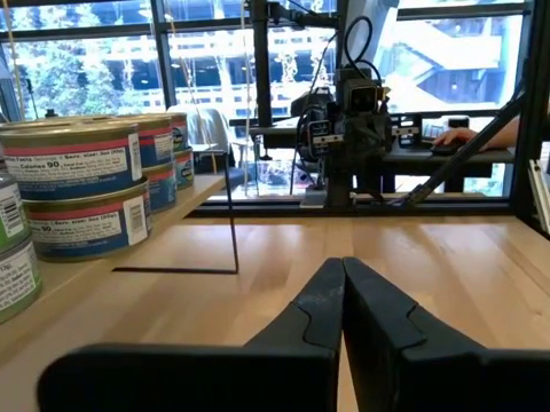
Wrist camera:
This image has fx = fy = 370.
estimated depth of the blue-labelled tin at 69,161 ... 22.6 cm
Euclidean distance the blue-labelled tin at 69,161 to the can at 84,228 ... 4.3 cm
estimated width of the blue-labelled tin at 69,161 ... 4.4 cm
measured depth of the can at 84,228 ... 23.8 cm
